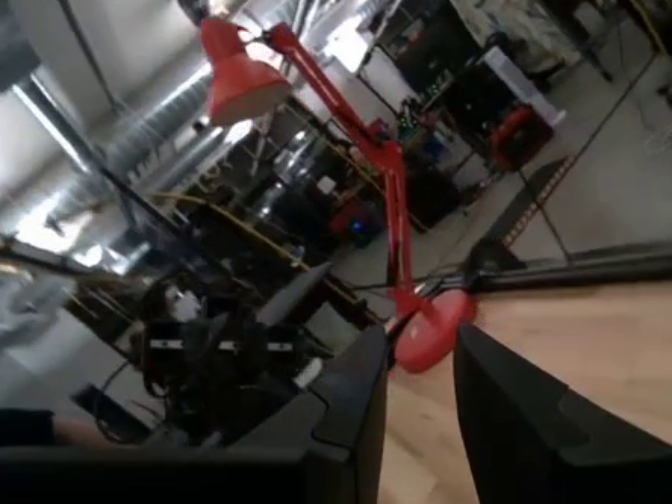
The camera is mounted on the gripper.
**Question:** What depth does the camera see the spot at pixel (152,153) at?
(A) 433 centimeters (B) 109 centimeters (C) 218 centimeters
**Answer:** (A) 433 centimeters

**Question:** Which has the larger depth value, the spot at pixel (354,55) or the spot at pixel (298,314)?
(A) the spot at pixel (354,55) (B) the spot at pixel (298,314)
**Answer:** (A) the spot at pixel (354,55)

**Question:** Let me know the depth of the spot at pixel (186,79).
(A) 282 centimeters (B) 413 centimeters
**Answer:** (B) 413 centimeters

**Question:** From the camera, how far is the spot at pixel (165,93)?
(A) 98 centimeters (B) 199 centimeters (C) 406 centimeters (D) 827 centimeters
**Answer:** (C) 406 centimeters

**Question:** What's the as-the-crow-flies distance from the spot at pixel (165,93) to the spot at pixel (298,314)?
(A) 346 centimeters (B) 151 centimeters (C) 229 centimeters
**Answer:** (A) 346 centimeters

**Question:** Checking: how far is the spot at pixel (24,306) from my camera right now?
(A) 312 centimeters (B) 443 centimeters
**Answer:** (B) 443 centimeters

